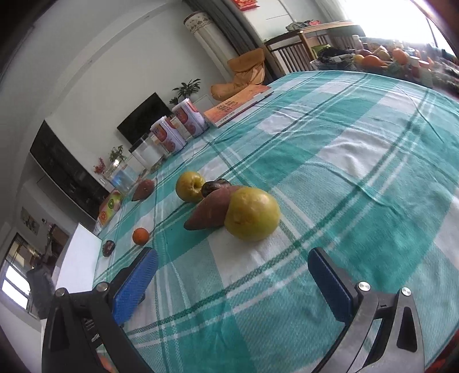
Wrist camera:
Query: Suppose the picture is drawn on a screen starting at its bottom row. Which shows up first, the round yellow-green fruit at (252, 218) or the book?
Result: the round yellow-green fruit
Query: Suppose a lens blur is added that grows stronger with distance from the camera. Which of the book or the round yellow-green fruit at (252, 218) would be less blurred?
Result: the round yellow-green fruit
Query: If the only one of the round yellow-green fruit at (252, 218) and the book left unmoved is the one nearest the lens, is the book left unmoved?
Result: no
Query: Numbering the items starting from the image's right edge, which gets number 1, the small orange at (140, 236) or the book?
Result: the book
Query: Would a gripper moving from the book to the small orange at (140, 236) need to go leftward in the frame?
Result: yes
